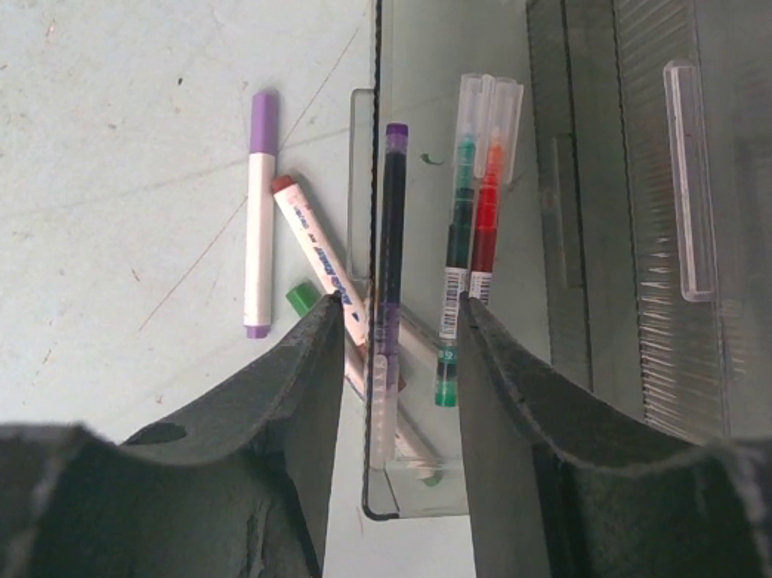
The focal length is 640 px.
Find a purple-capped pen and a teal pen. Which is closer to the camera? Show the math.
Purple-capped pen: at (263, 142), depth: about 32.0 cm
Teal pen: at (476, 83), depth: about 27.3 cm
Compare the depths: 27.3 < 32.0
Closer to the camera: teal pen
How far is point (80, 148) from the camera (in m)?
0.32
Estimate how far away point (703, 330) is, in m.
0.18
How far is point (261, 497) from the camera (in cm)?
6.1
